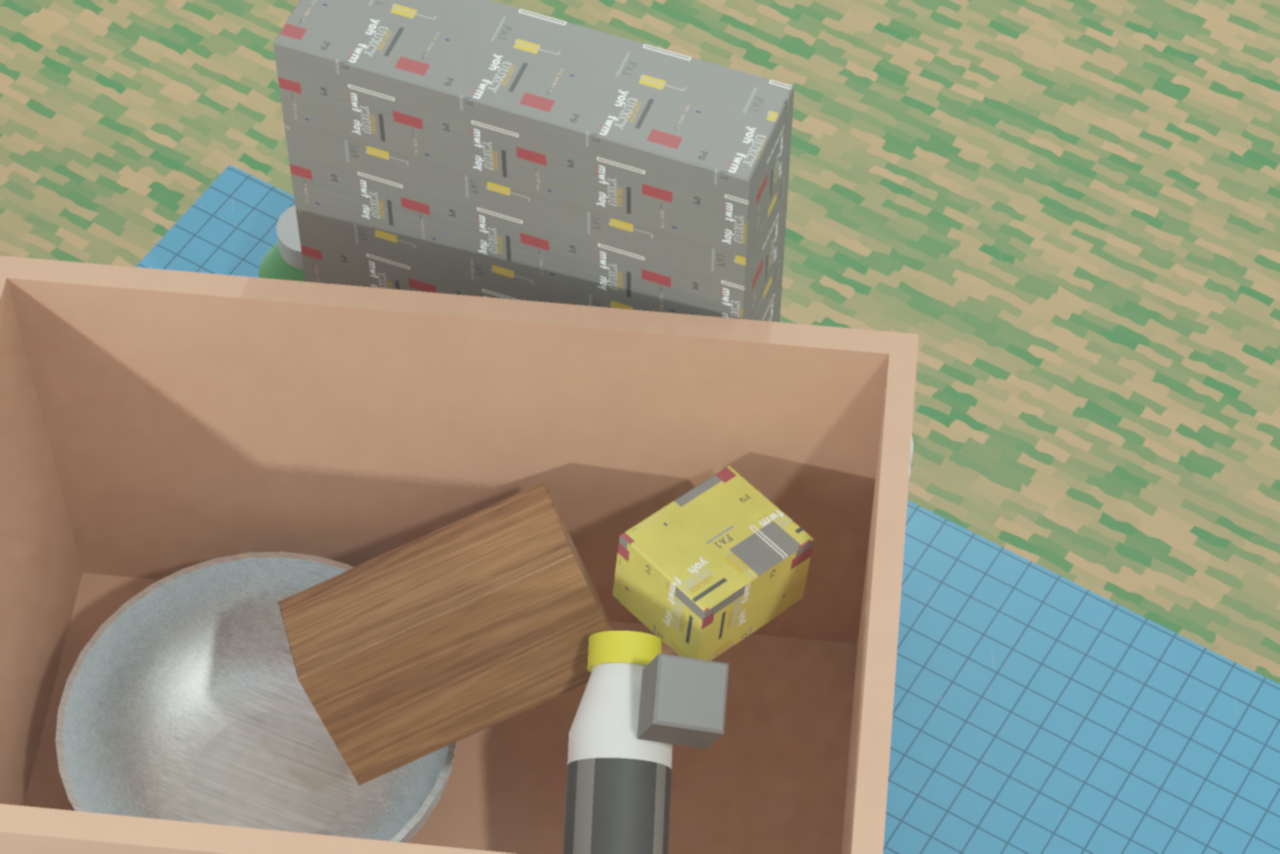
Q: What's the as-the-crow-flies distance from the block near (446,634) to the box near (712,566) (cm)? Tell me briefly.
A: Measured in 3D, the distance from the block near (446,634) to the box near (712,566) is 11 cm.
Q: What's the distance to the block near (446,634) from the camera position (cm)? Tell me briefly.
A: Seen from the camera, the block near (446,634) lies at a depth of 127 cm.
Q: how far away is the box near (712,566) from the camera in this shot
Measure in cm. Tell me briefly.
A: The distance from the camera to the box near (712,566) is 126 cm.
Q: How far does pixel (628,470) lie from the point of view of this shot (cm)? Tell me briefly.
A: Looking through the camera, pixel (628,470) is about 133 cm away.
Q: What depth does the camera see the bowl near (222,714) at (cm)? Tell me briefly.
A: The distance from the camera to the bowl near (222,714) is 139 cm.
Q: Could you check if pixel (1218,695) is closer to the camera than 300 cm?
A: Yes.
Q: Depth-wise, which is further back, pixel (644,795) or pixel (1158,434)? Tell me briefly.
A: As for pixel (644,795) and pixel (1158,434), the farther away is pixel (1158,434).
Q: Order pixel (241,273) and pixel (765,546) by distance to the camera: which is closest? Tell me briefly.
A: From the camera's viewpoint, the closer of pixel (241,273) and pixel (765,546) is pixel (765,546).
